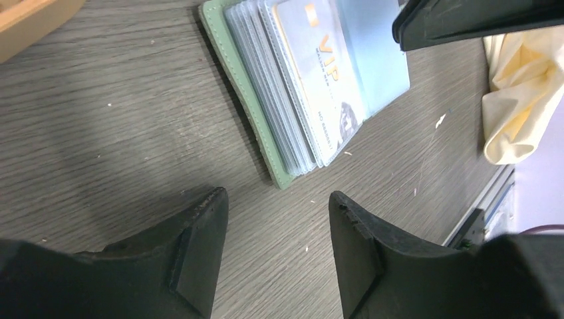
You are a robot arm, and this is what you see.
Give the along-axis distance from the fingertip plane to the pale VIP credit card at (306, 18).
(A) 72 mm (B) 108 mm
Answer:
A
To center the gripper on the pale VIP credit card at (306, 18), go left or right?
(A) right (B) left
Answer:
A
